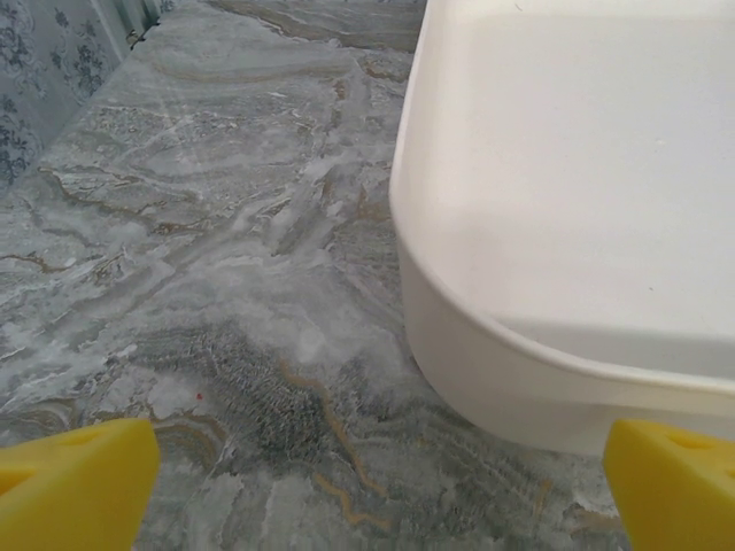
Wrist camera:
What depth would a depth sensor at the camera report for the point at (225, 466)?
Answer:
The depth is 5.9 inches.
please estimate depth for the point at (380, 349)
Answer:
6.8 inches from the camera.
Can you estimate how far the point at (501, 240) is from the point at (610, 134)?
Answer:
approx 4.1 inches
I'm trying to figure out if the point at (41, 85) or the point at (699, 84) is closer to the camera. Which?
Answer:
The point at (699, 84), I think.
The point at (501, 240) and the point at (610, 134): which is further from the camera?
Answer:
The point at (610, 134) is more distant.
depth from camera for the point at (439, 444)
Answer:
The camera is 5.9 inches from the point at (439, 444).
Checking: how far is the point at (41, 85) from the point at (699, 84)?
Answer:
Somewhere around 17.9 inches.
